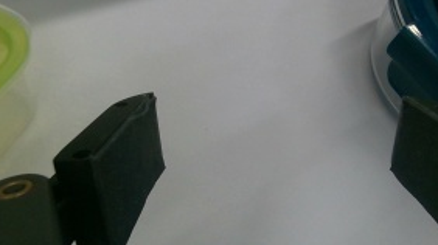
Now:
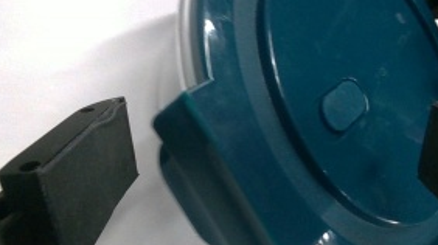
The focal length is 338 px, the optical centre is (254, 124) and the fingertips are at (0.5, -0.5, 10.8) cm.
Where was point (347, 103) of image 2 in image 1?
out of view
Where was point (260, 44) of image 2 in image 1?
[437, 6]
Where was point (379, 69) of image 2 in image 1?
out of view
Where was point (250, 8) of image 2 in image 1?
out of view
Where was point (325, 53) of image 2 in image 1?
out of view
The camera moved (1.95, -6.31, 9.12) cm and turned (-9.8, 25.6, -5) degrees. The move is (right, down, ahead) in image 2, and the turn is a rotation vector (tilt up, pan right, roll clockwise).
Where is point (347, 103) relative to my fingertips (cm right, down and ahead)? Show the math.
Same point in image 1: out of view, so can't triangulate
Depth by eye ≈ 10.3 cm
Right of the camera = (x - centre x) * depth / focal length = (347 - 254) * 10.3 / 338 = 2.8 cm
Down from the camera = (y - centre y) * depth / focal length = (103 - 124) * 10.3 / 338 = -0.6 cm
Offset = (right, down, depth) - fingertips = (2.8, -0.6, 10.3) - (0.5, -0.5, 10.8) = (2.3, -0.1, -0.5) cm
Would closing now pinch that exact spot? maybe
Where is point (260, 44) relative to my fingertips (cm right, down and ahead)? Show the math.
Same point in image 1: (437, 6)
Lens distortion: small
With the camera's turn undone = (437, 6) rotated by (9.8, -25.6, 5) degrees = (288, -34)
Parallax in y = -34 - 44 = -78 px
Pixels from centre = -34 - 124 = -158 px
Depth = (focal length * move down - pixels from centre * move ahead) / parallax = (338 * (-6.31) - (-158) * 9.12) / (-78) = (-2132.78 - (-1440.96)) / (-78) = -691.82 / (-78) = 8.9 cm
Right of the camera = (x - centre x) * depth / focal length = (260 - 254) * 8.9 / 338 = 0.2 cm
Down from the camera = (y - centre y) * depth / focal length = (44 - 124) * 8.9 / 338 = -2.1 cm
Offset = (right, down, depth) - fingertips = (0.2, -2.1, 8.9) - (0.5, -0.5, 10.8) = (-0.3, -1.6, -1.9) cm
Would closing now pinch that exact spot? no
